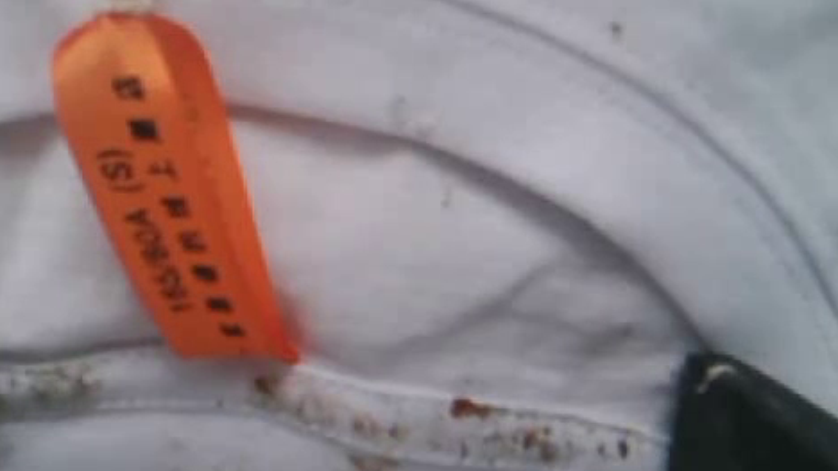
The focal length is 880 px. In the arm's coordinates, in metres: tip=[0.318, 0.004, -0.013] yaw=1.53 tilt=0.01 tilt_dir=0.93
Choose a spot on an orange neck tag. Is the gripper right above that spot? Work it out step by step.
Orange neck tag: at (174, 196)
Where the gripper would land: (334, 410)
Error right in the picture ≈ -0.018 m
Error up in the picture ≈ 0.036 m
Picture right, in the arm's axes = (cos(yaw), sin(yaw)) = (cos(1.53), sin(1.53)) = (0.041, 0.999)
Picture up, in the arm's axes = (-sin(yaw), cos(yaw)) = (-0.999, 0.041)
Move = error right * picture right + error up * picture up = -0.018 * (0.041, 0.999) + 0.036 * (-0.999, 0.041) = (-0.037, -0.017) m
New position = tip + move = (0.318, 0.004) + (-0.037, -0.017) = (0.281, -0.013) m
Length of the move = sqrt((-0.037)^2 + (-0.017)^2) = 0.041 m
Lined up (within 0.02 m)? 0.041 >= 0.02, so no
